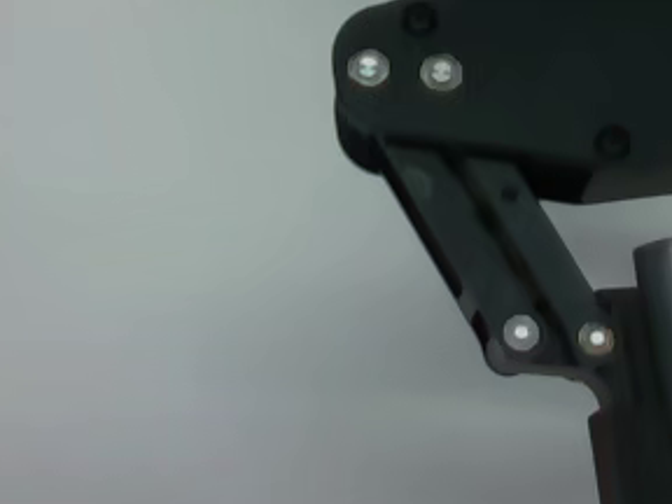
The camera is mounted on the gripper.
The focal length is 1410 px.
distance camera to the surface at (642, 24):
18.2 centimetres
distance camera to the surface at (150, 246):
30.4 centimetres
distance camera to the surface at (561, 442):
28.2 centimetres
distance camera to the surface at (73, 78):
32.4 centimetres
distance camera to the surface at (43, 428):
28.6 centimetres
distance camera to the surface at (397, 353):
29.2 centimetres
